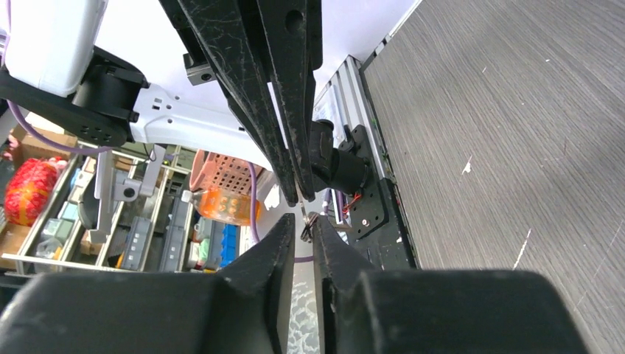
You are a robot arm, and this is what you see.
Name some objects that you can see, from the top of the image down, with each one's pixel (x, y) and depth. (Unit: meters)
- red plastic bag: [27, 193], 3.032 m
- orange plastic bottle: [216, 203], 0.820 m
- blue plastic box: [228, 253], 3.521 m
- metal shelf rack: [24, 259], 2.898 m

